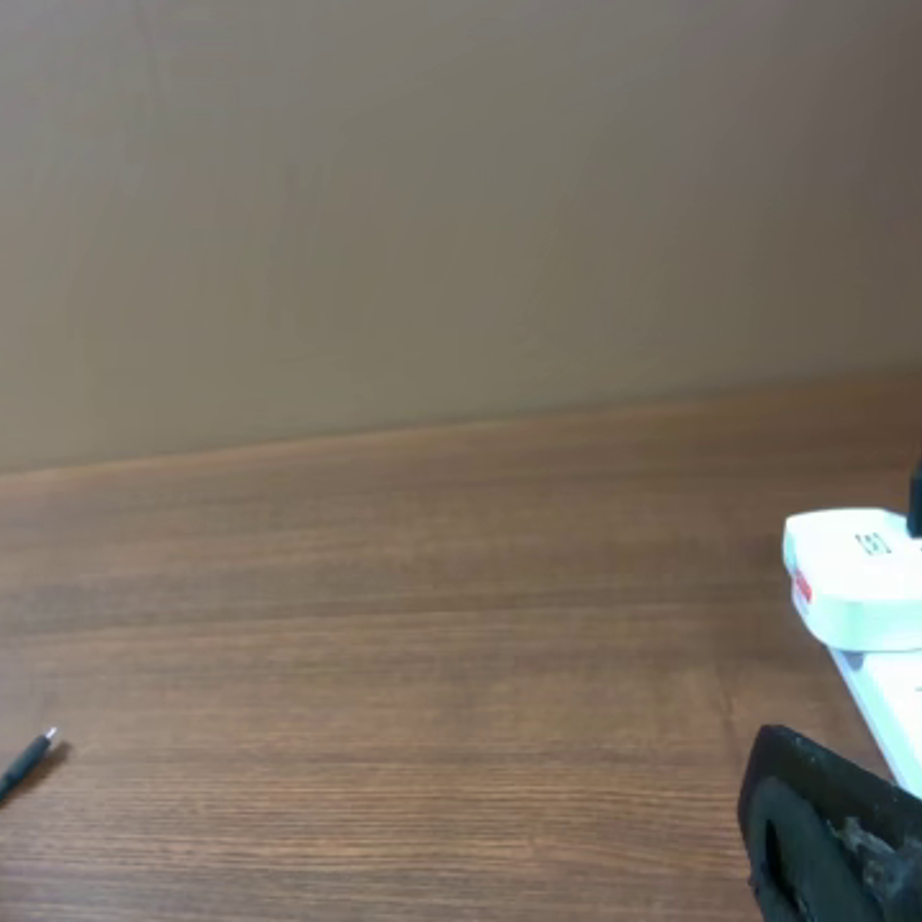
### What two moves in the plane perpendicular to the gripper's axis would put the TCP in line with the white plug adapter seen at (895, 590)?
right 19.7 centimetres, then down 9.5 centimetres

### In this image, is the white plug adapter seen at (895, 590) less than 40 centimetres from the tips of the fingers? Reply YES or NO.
YES

